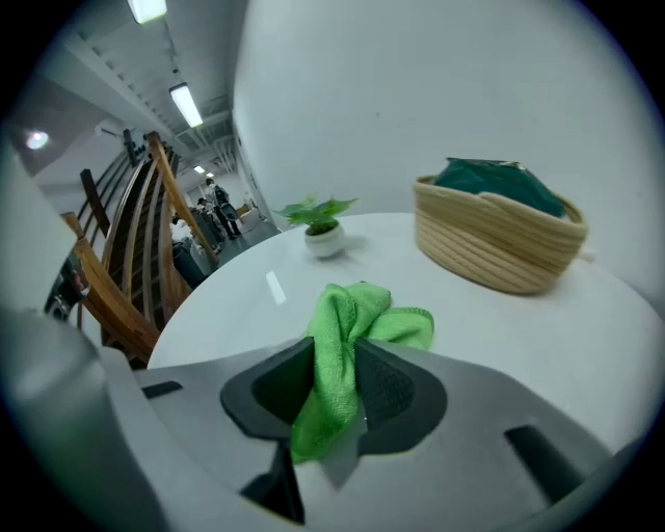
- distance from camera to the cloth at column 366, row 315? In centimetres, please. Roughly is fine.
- 12cm from the camera.
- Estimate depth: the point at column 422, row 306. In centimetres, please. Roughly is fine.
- The depth is 14cm.
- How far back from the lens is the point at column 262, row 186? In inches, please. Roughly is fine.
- That's 81in.
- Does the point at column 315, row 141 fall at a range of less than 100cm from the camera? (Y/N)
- Y
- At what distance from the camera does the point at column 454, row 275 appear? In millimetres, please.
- The point at column 454, row 275 sits about 152mm away.
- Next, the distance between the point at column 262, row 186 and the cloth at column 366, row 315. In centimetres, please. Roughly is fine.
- Estimated: 250cm.
